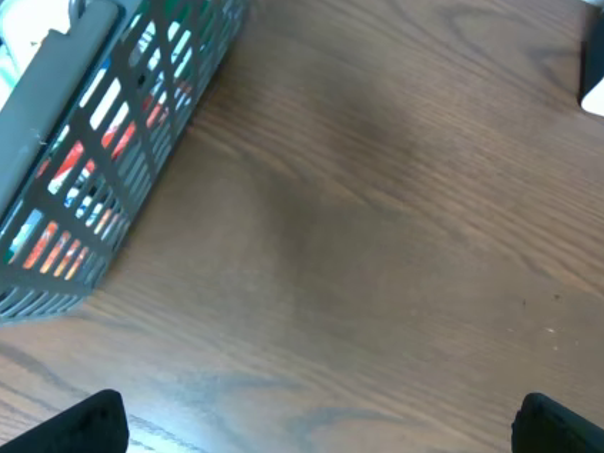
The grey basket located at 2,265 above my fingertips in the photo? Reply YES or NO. YES.
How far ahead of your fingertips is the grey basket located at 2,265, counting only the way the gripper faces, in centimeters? Estimated 10.2 cm.
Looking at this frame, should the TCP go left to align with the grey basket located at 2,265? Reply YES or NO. YES.
